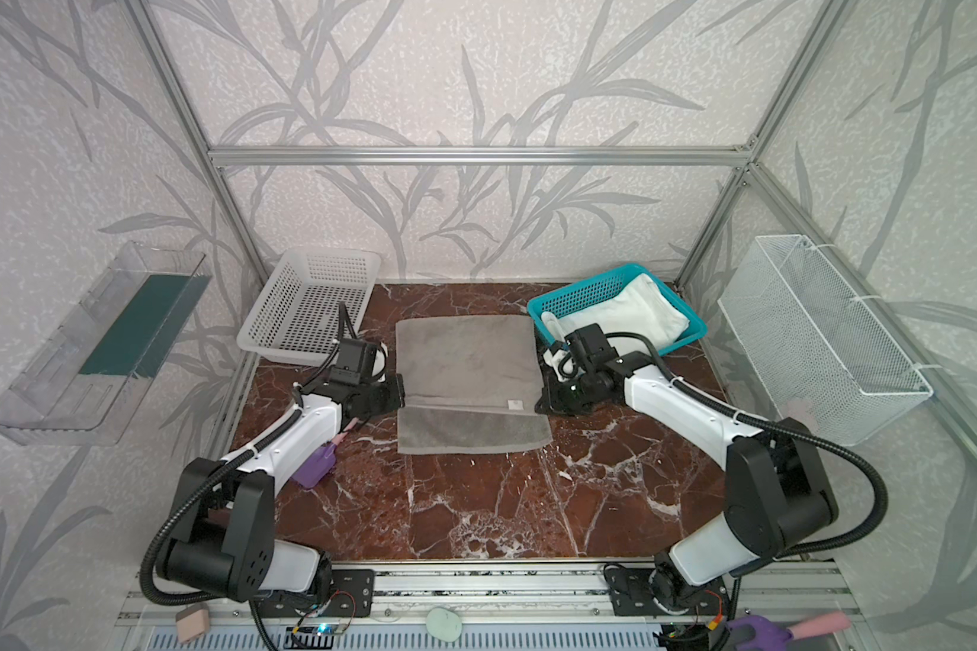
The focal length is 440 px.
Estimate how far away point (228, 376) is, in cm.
109.5
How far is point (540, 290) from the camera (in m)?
1.239
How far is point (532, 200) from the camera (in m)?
1.098
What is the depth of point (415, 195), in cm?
107.9
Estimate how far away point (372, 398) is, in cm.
76.4
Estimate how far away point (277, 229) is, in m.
1.145
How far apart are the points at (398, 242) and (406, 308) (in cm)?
18.3
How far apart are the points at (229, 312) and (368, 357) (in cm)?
57.7
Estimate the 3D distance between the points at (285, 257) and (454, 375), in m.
0.574
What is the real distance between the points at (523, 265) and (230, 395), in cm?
84.3
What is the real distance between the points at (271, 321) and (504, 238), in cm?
64.2
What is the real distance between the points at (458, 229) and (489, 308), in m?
0.228
